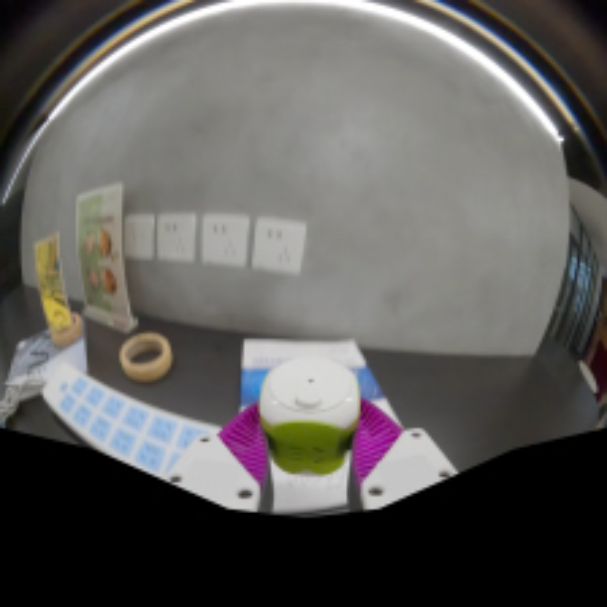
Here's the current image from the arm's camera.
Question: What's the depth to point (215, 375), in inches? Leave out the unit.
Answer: 14.0

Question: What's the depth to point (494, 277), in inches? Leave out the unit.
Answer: 16.4

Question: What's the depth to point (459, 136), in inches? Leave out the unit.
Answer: 11.8

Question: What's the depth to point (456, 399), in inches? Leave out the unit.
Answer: 13.9

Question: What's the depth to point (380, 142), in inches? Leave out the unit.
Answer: 12.8

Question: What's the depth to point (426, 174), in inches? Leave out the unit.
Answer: 13.5

